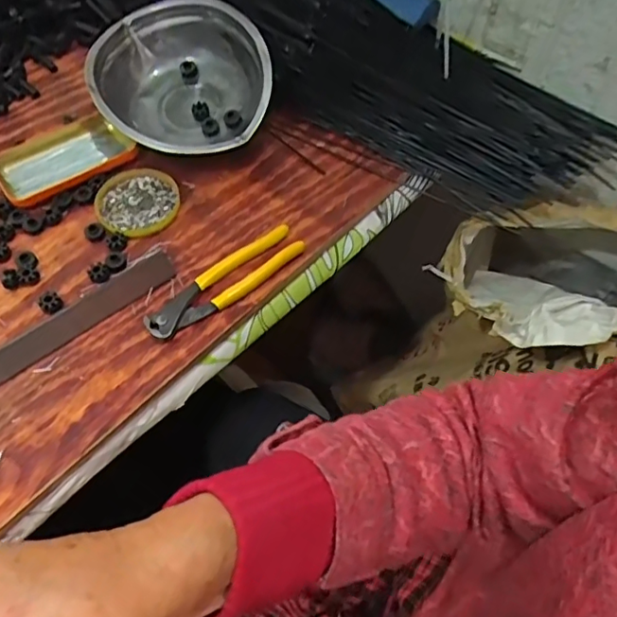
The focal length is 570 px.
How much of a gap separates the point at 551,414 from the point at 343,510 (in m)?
0.111

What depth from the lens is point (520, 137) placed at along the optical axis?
2.117 feet

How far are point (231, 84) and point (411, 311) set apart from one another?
29.84 inches

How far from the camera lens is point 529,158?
63.0 cm

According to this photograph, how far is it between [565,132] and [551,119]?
0.023 metres

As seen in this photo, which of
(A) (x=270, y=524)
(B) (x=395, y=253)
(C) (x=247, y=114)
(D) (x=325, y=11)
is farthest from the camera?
(B) (x=395, y=253)

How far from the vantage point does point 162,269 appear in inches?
21.57

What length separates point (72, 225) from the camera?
1.921 feet

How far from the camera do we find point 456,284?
731mm

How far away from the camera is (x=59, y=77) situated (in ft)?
2.365

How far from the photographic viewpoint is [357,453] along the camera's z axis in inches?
10.74

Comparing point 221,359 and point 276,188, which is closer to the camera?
point 221,359

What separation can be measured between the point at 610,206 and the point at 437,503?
0.616 meters

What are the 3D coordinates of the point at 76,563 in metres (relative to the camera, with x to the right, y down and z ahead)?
(-0.072, 0.079, 0.176)

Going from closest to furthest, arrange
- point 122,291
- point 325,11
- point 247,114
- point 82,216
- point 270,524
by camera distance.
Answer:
point 270,524 < point 122,291 < point 82,216 < point 247,114 < point 325,11

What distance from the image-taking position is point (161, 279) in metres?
0.545

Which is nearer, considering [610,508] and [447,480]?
[610,508]

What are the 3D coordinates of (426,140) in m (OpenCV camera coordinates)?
(0.132, -0.188, 0.636)

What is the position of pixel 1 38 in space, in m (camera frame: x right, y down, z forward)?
(-0.384, -0.338, 0.711)

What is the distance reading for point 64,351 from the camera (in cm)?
50.7

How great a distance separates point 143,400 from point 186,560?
0.998 ft

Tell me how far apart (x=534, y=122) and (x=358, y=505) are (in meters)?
0.567
